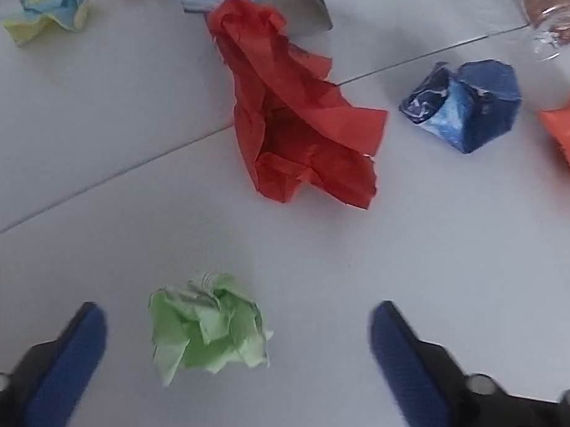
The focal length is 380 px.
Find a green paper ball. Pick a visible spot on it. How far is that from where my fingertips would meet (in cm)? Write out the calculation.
Where the fingertips would meet: pixel (240, 312), depth ~ 12.9 cm
Green paper ball: pixel (210, 331), depth ~ 11.7 cm
Ahead = object depth - fingertip depth = 11.7 - 12.9 = -1.2 cm
Right of the fingertips ~ -1.0 cm
Down from the fingertips ~ 0.3 cm
Total distance = sqrt(ahead**2 + right**2 + down**2) = sqrt((-1.2)**2 + (-1.0)**2 + 0.3**2) = 1.6 cm
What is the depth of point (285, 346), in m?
0.135
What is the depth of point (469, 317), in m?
0.129
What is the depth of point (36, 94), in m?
0.191
